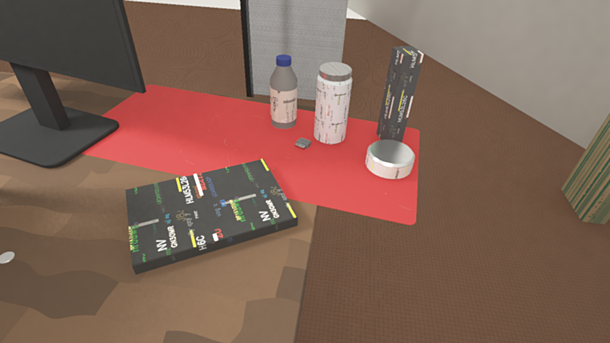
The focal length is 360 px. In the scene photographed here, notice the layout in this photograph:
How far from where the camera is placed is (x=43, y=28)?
542mm

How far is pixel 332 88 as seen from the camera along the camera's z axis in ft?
2.09

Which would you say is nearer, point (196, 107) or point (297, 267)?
point (297, 267)

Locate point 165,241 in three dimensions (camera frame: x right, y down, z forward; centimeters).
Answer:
(-19.0, 9.6, 48.6)

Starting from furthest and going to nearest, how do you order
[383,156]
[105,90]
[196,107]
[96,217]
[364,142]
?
[105,90] → [196,107] → [364,142] → [383,156] → [96,217]

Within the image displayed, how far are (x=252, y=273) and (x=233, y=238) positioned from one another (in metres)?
0.06

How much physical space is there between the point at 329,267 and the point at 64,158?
3.922 ft

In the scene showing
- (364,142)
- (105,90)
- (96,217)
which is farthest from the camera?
(105,90)

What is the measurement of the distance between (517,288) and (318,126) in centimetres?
137.8

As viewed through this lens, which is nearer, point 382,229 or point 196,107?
point 196,107

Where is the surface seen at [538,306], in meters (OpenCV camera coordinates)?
(0.973, 0.564, 1.488)

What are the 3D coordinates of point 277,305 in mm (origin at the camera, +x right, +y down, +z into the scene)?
(-34, 165, 440)

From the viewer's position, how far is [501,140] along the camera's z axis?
2493mm

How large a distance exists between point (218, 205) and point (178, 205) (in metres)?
0.06

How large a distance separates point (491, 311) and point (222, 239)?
1394 millimetres

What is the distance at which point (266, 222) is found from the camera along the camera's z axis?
520mm

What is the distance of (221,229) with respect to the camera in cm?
50.8

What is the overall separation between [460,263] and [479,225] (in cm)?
30.1

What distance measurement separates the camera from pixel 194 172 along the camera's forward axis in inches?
24.96

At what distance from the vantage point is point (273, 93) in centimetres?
71.7

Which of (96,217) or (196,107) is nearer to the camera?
(96,217)

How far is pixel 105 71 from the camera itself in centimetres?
54.6

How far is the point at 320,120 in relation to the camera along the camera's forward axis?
0.69 metres
